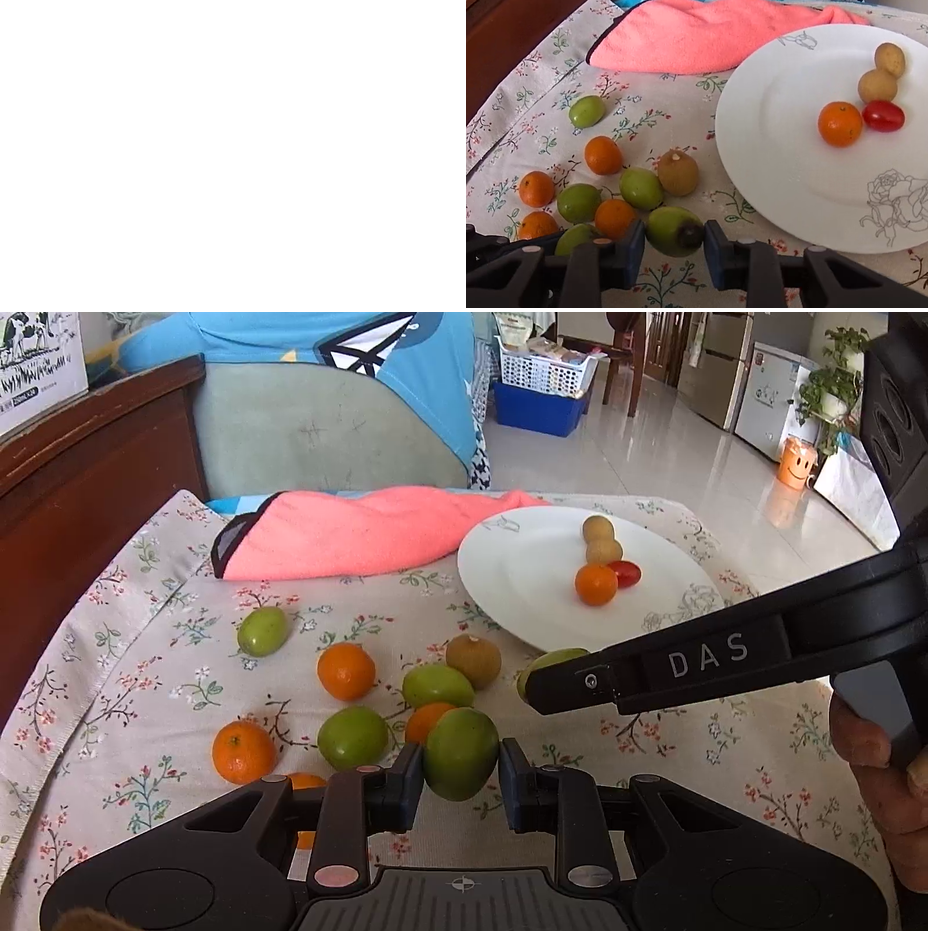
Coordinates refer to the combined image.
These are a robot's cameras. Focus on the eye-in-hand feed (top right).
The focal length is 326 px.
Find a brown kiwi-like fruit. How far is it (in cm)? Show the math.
Pixel: (678, 172)
Edges: (668, 152), (689, 194)
Apparent span = √((689 − 668)² + (194 − 152)²) = 47 px
Real span ≈ 3.2 cm
Distance = focal length × real span ÷ apparent span = 326 × 3.2 ÷ 47 = 22.2 cm
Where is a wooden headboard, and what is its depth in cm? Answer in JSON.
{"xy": [471, 32], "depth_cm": 34.2}
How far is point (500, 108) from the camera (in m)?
0.375
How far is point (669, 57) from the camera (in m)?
0.309
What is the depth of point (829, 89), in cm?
22.9
